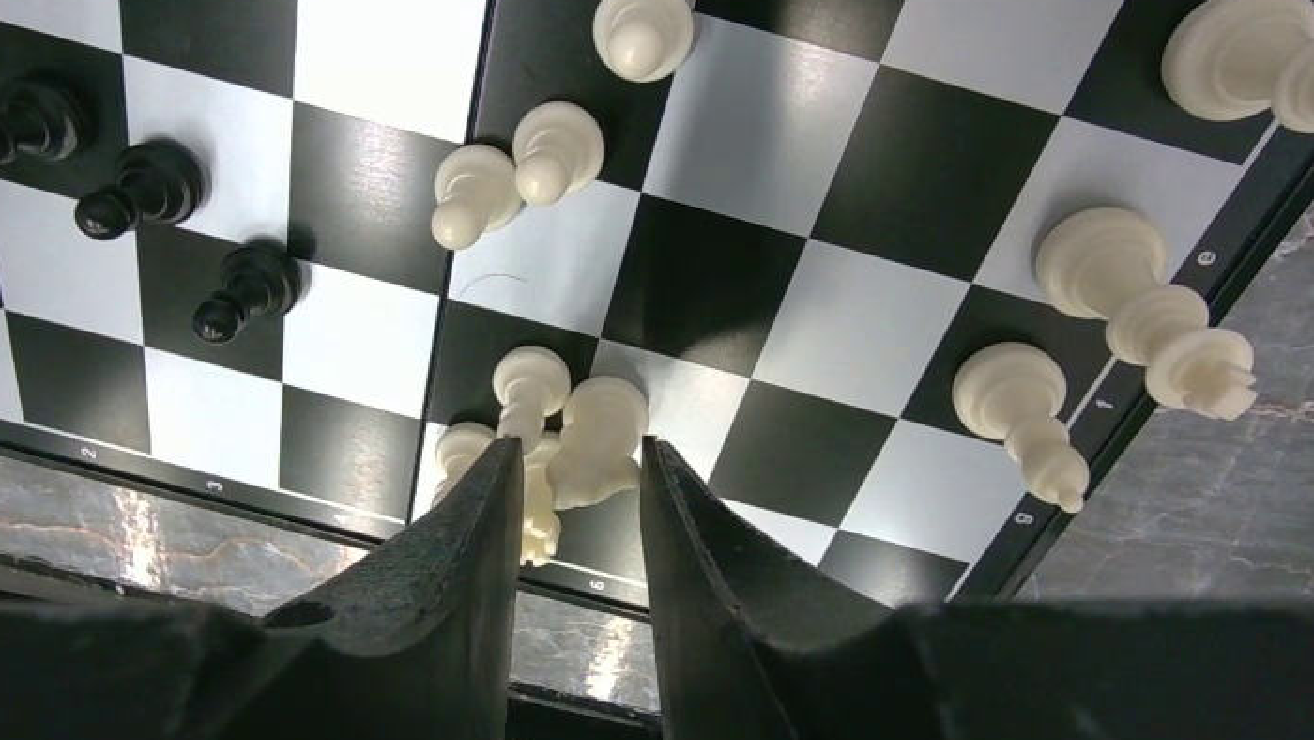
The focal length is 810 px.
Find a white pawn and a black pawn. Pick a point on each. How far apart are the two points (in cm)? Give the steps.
White pawn: at (1007, 380), depth ≈ 14.8 cm
Black pawn: at (259, 273), depth ≈ 15.6 cm
Gap in the image plane ≈ 14.2 cm
Depth gap = 15.6 - 14.8 = 0.8 cm
Total distance = √(gap in the image plane² + depth gap²) = √(14.2² + 0.8²) = 14.2 cm
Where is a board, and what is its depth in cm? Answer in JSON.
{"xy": [913, 104], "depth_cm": 13.3}
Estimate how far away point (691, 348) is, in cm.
16.2
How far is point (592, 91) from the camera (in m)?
0.138
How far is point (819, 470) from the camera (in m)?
0.174
